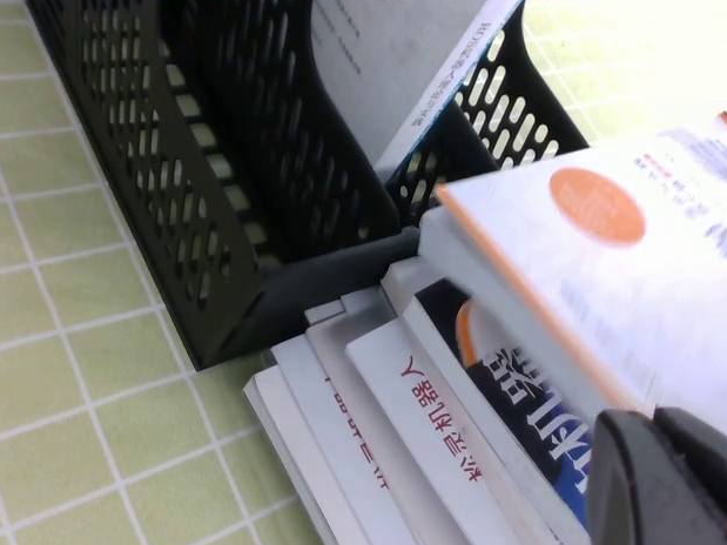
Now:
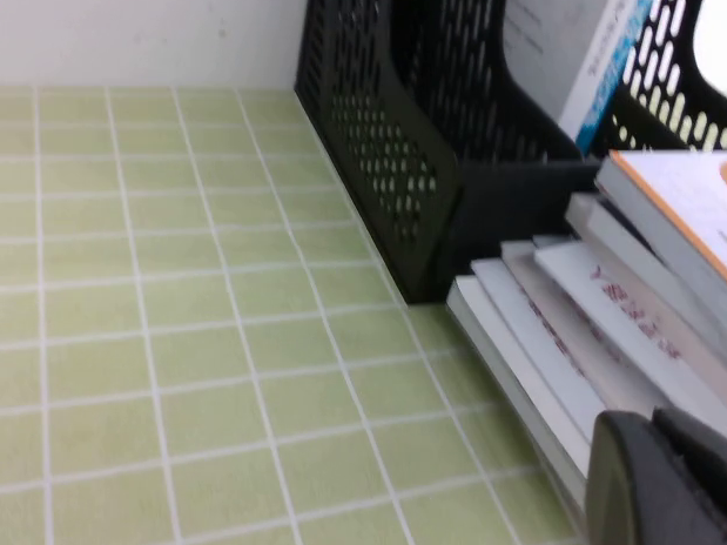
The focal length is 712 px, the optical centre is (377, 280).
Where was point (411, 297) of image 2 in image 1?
[202, 365]
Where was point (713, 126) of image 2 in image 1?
[530, 117]
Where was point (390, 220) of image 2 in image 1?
[172, 267]
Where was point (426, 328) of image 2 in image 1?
[220, 400]
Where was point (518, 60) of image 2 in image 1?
[329, 64]
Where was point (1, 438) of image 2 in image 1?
out of view
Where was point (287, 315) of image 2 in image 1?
[41, 417]
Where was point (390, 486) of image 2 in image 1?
out of view
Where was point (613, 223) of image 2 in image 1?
[431, 324]
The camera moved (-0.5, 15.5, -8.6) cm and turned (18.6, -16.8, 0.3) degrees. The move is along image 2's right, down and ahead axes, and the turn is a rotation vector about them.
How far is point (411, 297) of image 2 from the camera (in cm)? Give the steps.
In image 1: (202, 365)
Lens distortion: small
Corrected for the turn = (202, 365) rotated by (-18.6, 16.8, -0.3) degrees = (411, 614)
Parallax in y = 614 - 297 = 317 px
Pixels from centre = 614 - 280 = 334 px
Depth = (focal length · move down - pixels from centre · move ahead) / parallax = (712 · 15.5 - 334 · (-8.6)) / 317 = (11036 - (-2872.4)) / 317 = 13908.4 / 317 = 43.9 cm
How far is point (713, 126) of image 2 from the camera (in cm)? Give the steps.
In image 1: (530, 117)
Lens distortion: small
Corrected for the turn = (530, 117) rotated by (-18.6, 16.8, -0.3) degrees = (765, 346)
Parallax in y = 346 - 126 = 220 px
Pixels from centre = 346 - 280 = 66 px
Depth = (focal length · move down - pixels from centre · move ahead) / parallax = (712 · 15.5 - 66 · (-8.6)) / 220 = (11036 - (-567.6)) / 220 = 11603.6 / 220 = 52.7 cm
